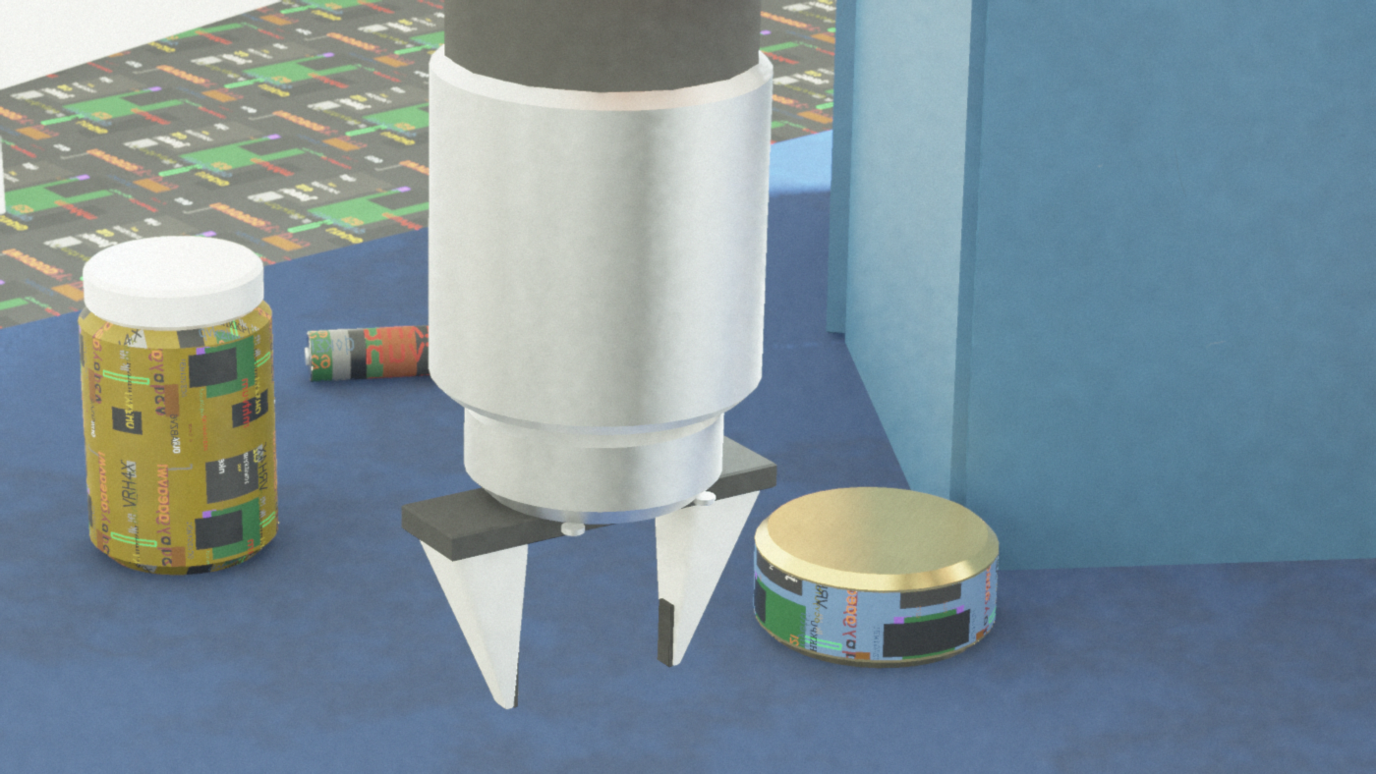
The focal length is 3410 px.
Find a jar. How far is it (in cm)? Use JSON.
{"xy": [178, 405], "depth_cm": 119.8}
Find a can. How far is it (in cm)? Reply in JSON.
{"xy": [876, 577], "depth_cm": 115.1}
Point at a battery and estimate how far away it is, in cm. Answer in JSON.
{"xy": [368, 353], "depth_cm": 140.4}
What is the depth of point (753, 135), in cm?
70.8
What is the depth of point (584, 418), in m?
0.709
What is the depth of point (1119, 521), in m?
1.241
